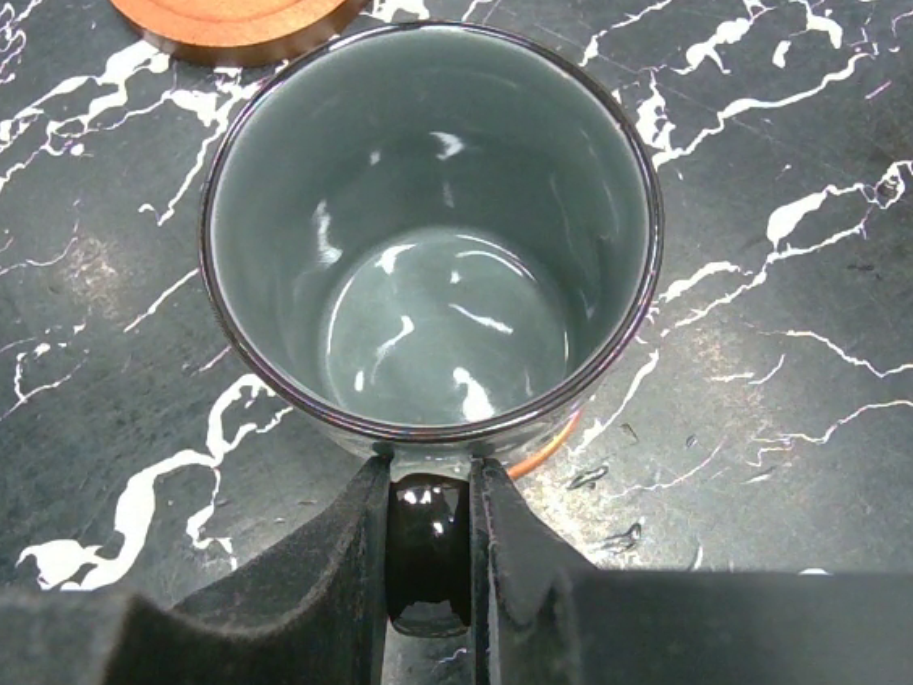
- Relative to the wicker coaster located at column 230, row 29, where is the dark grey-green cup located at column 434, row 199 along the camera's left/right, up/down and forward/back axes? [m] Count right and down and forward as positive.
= +0.075, +0.079, -0.067
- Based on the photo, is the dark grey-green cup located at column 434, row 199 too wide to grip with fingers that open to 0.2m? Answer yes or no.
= No.
